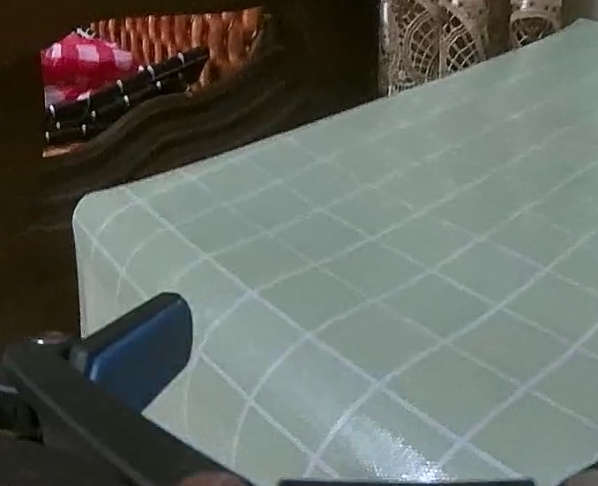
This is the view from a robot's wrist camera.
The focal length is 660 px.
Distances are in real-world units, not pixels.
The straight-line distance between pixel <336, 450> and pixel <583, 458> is 7.9 cm.
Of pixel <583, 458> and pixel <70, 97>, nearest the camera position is pixel <583, 458>.
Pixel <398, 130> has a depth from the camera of 40.3 cm.
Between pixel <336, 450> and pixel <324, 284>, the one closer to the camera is pixel <336, 450>.
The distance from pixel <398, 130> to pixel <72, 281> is 39.9 cm.
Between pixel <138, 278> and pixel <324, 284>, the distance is 8.9 cm.
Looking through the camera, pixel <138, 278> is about 30.1 cm away.
